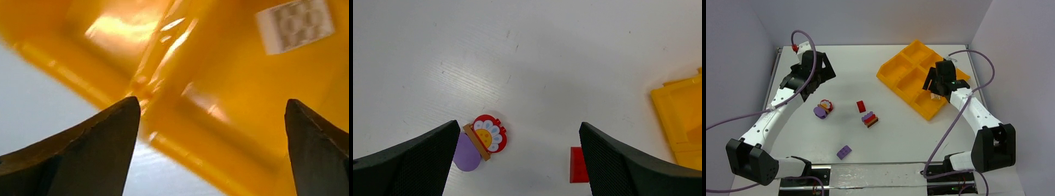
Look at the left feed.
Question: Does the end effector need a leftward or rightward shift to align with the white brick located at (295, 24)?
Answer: right

